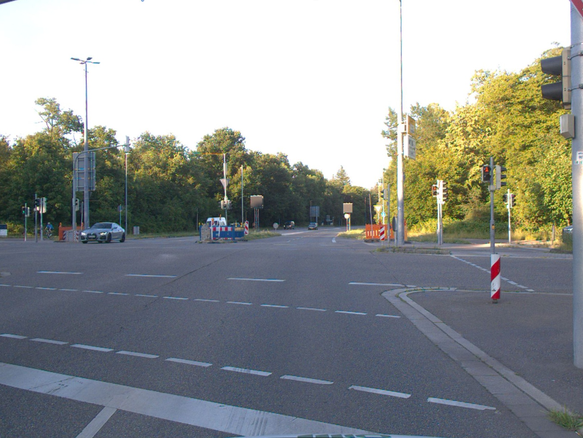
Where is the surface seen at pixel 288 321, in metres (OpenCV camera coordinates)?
(-0.04, 1.42, 8.62)

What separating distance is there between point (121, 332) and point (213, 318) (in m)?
1.37

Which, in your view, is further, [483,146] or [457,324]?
[483,146]

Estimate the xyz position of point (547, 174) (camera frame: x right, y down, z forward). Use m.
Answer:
(18.94, -3.11, 42.79)

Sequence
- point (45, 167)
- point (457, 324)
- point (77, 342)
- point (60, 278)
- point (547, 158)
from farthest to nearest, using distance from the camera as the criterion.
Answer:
point (45, 167), point (547, 158), point (60, 278), point (457, 324), point (77, 342)

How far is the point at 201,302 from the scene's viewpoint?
10.4 metres

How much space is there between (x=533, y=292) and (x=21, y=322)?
8996mm

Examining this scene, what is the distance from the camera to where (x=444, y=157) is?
6252 centimetres

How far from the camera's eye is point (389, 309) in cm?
954

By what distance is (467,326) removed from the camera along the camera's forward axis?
8.08 m

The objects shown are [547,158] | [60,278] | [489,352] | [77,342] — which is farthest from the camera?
[547,158]

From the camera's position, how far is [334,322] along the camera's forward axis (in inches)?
334

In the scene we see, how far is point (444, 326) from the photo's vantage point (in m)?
8.20

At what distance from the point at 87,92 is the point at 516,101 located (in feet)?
122

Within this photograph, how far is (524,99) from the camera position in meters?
52.5

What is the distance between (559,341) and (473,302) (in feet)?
10.4

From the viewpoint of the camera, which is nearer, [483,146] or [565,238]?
[565,238]

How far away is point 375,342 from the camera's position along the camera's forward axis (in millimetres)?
7154

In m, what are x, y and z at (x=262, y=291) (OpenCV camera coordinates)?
(-0.57, 1.39, 11.91)

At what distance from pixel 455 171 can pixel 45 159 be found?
45.0 meters

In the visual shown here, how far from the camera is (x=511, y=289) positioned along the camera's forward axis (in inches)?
461

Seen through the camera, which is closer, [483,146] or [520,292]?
[520,292]

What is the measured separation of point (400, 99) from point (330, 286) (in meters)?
23.4
